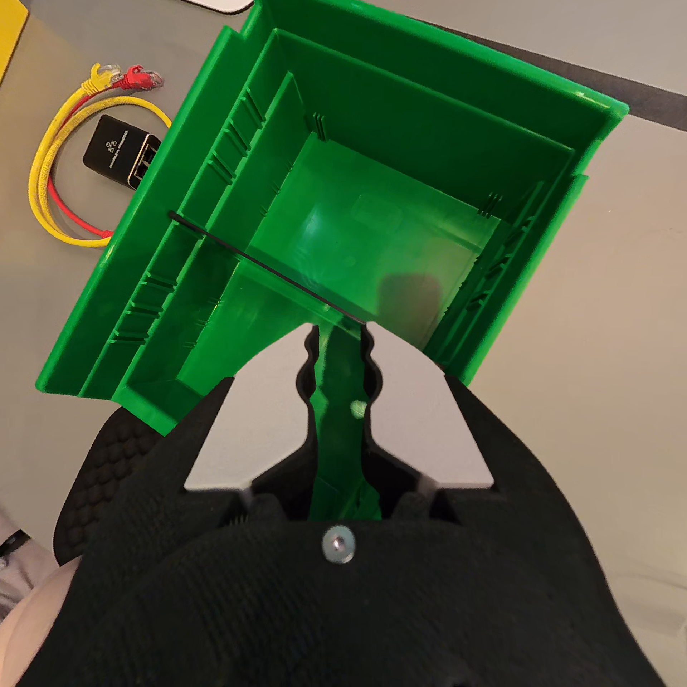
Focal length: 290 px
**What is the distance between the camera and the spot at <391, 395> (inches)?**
About 3.5 inches

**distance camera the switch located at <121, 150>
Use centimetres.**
About 26.8 centimetres

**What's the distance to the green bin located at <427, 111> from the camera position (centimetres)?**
About 18.1 centimetres

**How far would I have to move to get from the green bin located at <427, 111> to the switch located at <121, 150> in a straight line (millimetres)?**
About 276 millimetres

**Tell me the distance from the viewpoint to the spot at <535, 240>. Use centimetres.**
About 14.0 centimetres

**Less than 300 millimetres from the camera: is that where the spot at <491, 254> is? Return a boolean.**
True

